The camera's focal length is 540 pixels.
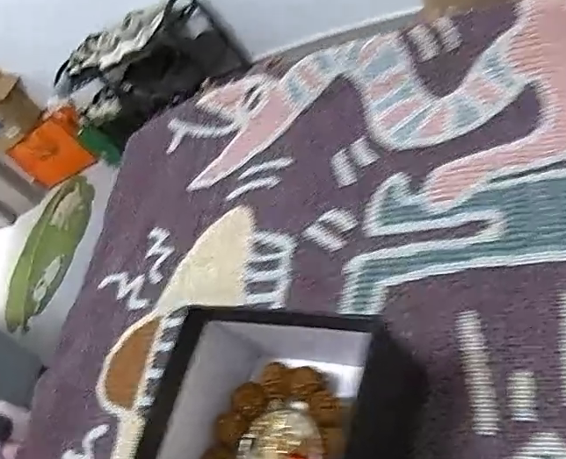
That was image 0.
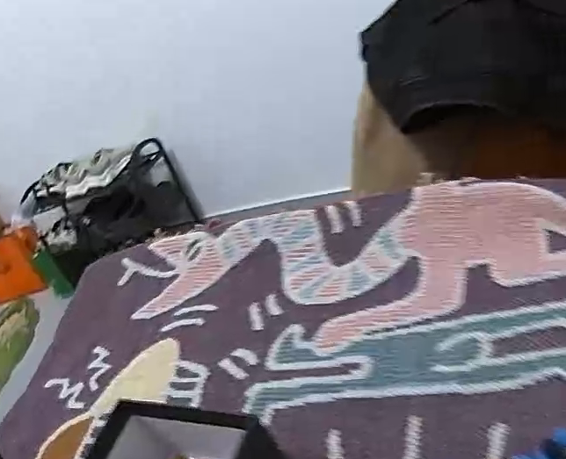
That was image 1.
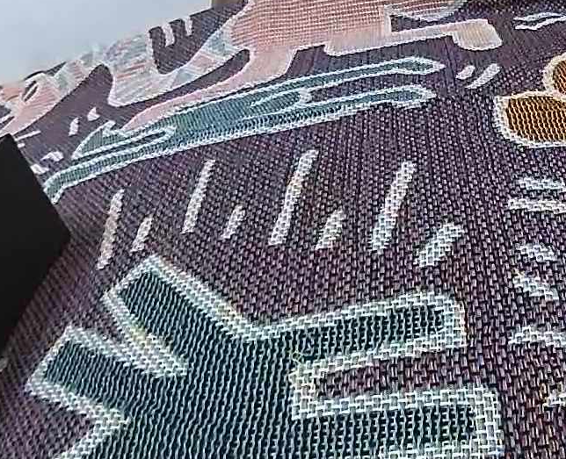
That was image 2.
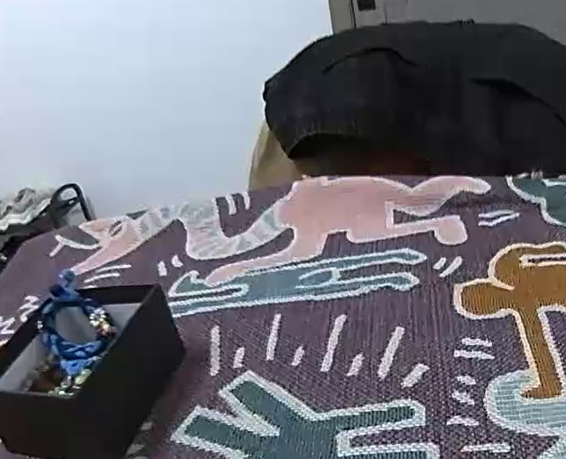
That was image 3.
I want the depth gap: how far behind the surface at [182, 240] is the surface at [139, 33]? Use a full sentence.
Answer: Behind the surface at [182, 240], at a greater camera distance, sits the surface at [139, 33], by 1180 millimeters.
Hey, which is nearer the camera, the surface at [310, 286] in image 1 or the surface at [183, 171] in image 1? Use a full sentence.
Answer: Between the surface at [310, 286] in image 1 and the surface at [183, 171] in image 1, the one more in the foreground is the surface at [310, 286] in image 1.
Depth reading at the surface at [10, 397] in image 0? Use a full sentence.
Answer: The surface at [10, 397] in image 0 has a depth from the camera of 1455 millimeters.
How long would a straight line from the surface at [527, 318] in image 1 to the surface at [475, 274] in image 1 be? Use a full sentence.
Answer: The actual distance between the surface at [527, 318] in image 1 and the surface at [475, 274] in image 1 is close to 61 millimeters.
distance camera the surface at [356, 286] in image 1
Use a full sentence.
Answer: The depth of the surface at [356, 286] in image 1 is 412 millimeters.
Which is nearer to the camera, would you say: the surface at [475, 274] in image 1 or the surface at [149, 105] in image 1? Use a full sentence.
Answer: Of the surface at [475, 274] in image 1 and the surface at [149, 105] in image 1, the one in front from the camera's view is the surface at [475, 274] in image 1.
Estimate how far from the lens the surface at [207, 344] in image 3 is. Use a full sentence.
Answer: The surface at [207, 344] in image 3 lies at roughly 396 millimeters from the camera.
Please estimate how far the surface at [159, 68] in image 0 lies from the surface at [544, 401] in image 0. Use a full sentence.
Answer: Taking depth into account, the surface at [159, 68] in image 0 and the surface at [544, 401] in image 0 are 1840 millimeters apart.
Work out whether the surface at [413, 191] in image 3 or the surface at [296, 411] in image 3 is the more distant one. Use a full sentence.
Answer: Between the surface at [413, 191] in image 3 and the surface at [296, 411] in image 3, the object deeper in the scene is the surface at [413, 191] in image 3.
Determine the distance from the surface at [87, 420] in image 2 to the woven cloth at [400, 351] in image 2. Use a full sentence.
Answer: The estimated distance from the woven cloth at [400, 351] in image 2 to the surface at [87, 420] in image 2 is 100 millimeters.
